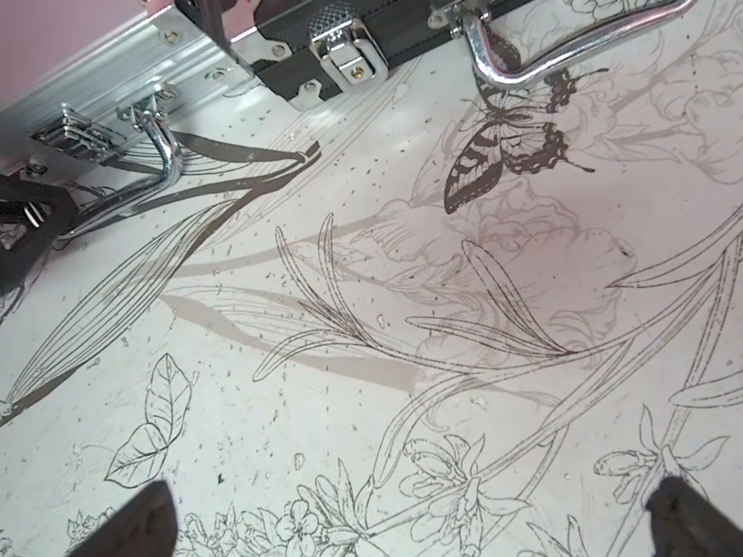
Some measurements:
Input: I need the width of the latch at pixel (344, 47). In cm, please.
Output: I'd put it at 2.7 cm.
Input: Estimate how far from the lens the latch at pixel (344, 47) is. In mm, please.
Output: Approximately 221 mm.
